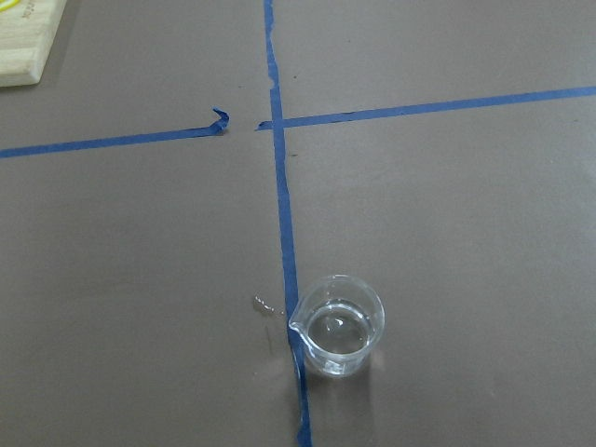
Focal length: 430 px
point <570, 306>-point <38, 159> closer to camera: Point <570, 306>
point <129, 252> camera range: 33.9cm
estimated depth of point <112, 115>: 41.0cm
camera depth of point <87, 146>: 39.3cm
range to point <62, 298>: 32.3cm
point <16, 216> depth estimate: 36.1cm
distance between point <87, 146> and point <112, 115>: 4.0cm
